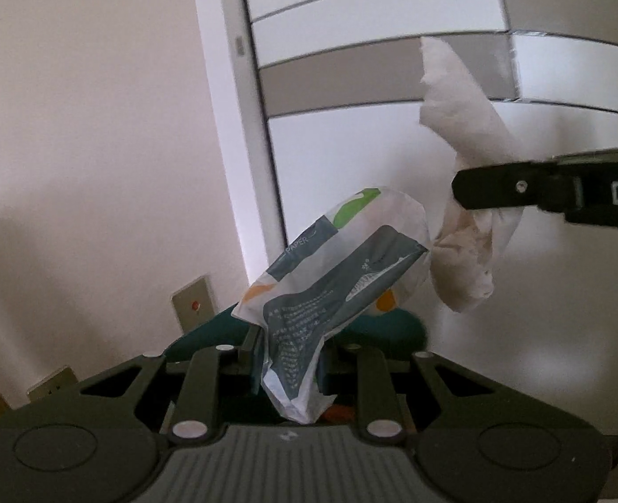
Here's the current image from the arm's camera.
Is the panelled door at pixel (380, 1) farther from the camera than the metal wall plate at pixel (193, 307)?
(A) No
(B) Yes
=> A
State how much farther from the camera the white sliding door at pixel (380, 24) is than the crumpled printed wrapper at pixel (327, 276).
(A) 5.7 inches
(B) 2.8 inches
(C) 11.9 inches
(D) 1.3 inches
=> C
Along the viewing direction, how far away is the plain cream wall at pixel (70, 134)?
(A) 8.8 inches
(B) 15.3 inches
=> B
